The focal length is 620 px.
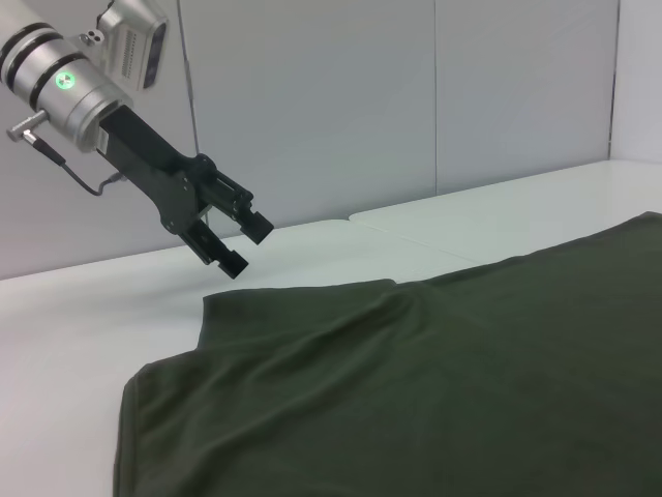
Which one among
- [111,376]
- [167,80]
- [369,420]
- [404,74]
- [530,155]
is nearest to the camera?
[369,420]

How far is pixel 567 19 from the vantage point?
3.451ft

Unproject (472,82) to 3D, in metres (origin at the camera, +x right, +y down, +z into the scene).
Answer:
(0.212, -0.264, 0.991)

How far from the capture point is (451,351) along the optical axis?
1.463 ft

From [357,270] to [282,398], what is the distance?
0.279 m

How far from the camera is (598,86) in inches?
44.00

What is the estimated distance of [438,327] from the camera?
48.7 centimetres

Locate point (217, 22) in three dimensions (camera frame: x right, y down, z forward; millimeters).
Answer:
(-147, -281, 779)

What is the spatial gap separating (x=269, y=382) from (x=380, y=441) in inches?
4.03

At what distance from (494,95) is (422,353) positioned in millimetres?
687

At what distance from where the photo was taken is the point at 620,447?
1.077 ft

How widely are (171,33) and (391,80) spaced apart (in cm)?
32.2

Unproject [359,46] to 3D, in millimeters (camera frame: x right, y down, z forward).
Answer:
(31, -285, 880)

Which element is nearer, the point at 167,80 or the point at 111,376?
the point at 111,376

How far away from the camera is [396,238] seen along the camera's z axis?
2.532 feet

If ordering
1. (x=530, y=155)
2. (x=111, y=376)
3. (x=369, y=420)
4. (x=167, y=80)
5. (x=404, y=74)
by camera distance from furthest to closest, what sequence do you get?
(x=530, y=155)
(x=404, y=74)
(x=167, y=80)
(x=111, y=376)
(x=369, y=420)

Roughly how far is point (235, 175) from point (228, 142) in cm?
4.4

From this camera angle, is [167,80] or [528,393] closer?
[528,393]

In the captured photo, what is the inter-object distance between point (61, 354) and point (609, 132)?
1.011 m

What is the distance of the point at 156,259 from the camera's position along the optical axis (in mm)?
759

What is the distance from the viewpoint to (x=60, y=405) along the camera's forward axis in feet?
1.412

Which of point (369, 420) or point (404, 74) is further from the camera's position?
point (404, 74)

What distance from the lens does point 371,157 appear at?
93.0 centimetres
